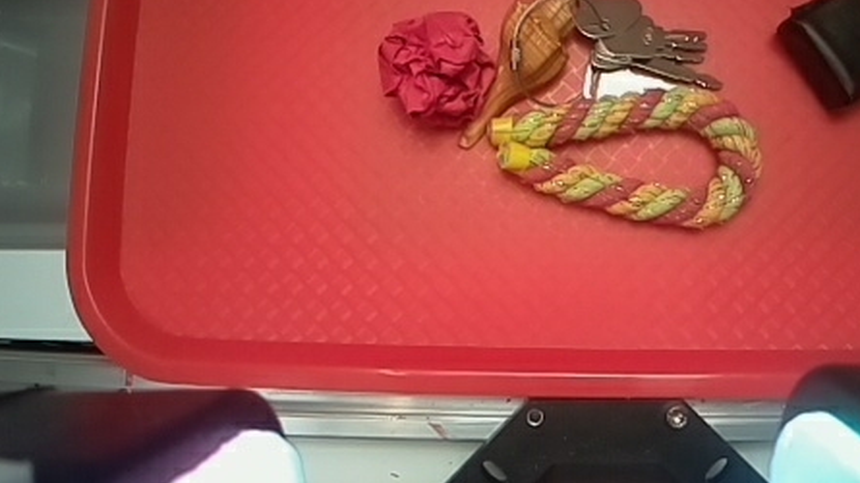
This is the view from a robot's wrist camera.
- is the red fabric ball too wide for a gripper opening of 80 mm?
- no
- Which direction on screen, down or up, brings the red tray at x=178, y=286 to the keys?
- up
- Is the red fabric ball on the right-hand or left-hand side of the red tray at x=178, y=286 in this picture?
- right
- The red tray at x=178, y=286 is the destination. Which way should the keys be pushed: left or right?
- left
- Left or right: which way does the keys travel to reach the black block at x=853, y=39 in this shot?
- right
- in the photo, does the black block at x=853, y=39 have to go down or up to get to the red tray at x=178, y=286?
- down
